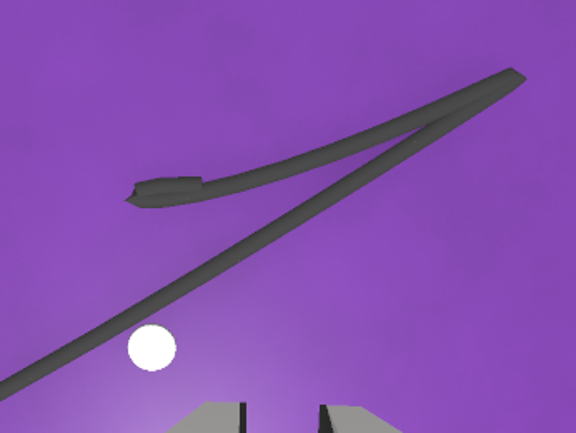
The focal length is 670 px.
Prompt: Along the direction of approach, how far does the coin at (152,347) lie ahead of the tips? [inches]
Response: 4

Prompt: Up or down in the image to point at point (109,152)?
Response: up

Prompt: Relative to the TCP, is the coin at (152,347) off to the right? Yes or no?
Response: No.

